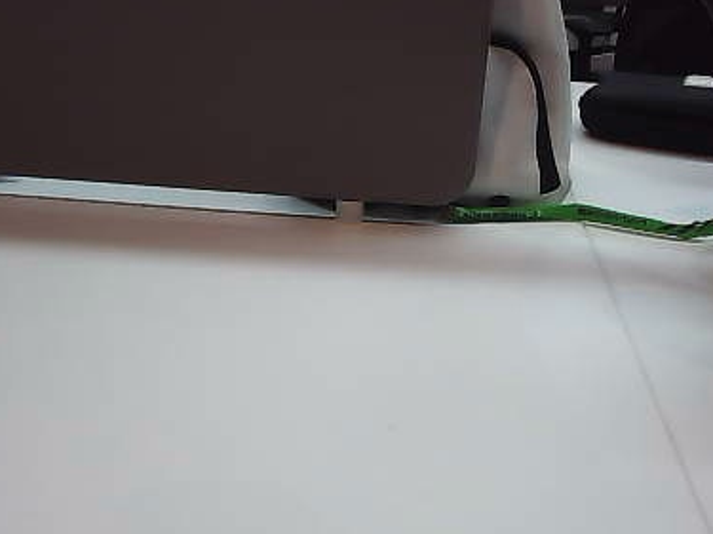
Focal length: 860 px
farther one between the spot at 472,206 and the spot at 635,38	The spot at 635,38
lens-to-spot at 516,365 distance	512 mm
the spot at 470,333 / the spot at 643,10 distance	2409 mm
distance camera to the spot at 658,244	714 mm
